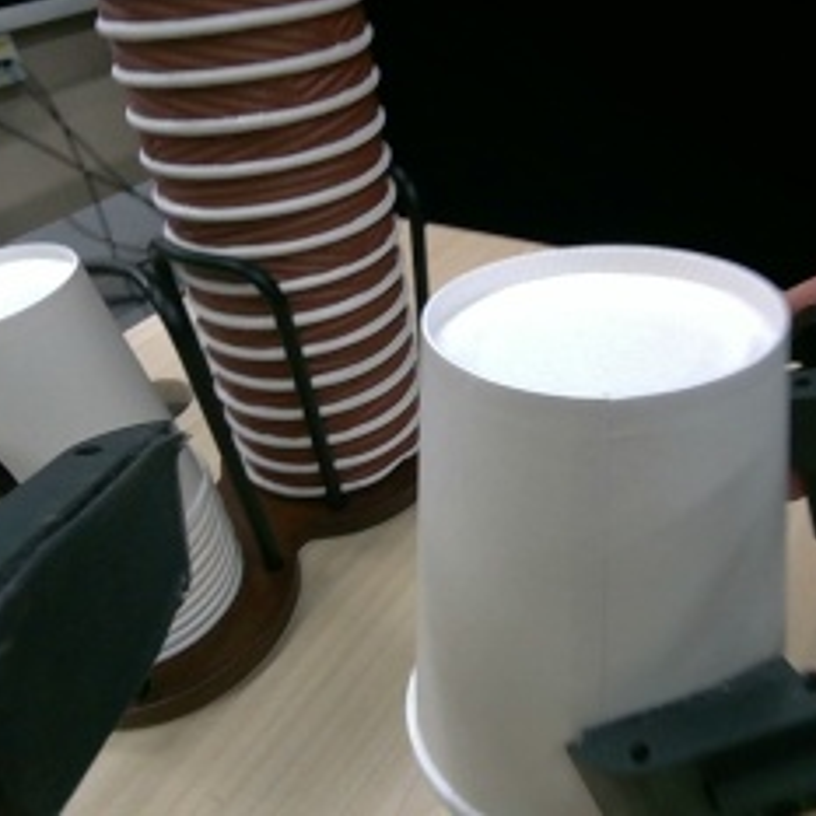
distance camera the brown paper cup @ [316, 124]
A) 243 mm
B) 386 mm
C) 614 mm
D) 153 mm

A) 243 mm

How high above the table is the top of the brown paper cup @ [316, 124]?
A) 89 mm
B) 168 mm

B) 168 mm

